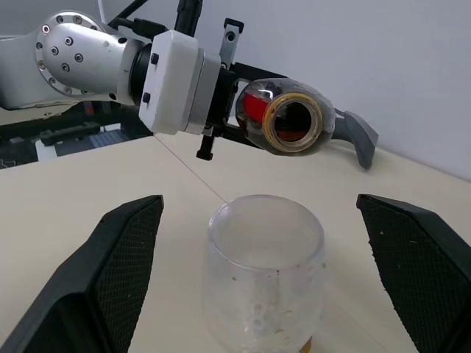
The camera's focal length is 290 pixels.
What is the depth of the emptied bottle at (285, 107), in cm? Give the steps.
Real size ≈ 4.1 cm
Endpoints: (284, 155), (287, 79)
Size in the image = sqrt((287 - 284)^2 + (155 - 79)^2) = 76 px
Distance from the camera = focal length * real size / size in the image = 290 * 4.1 / 76 = 15.6 cm
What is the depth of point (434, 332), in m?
0.07
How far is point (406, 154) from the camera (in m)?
0.61
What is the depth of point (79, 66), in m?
0.19
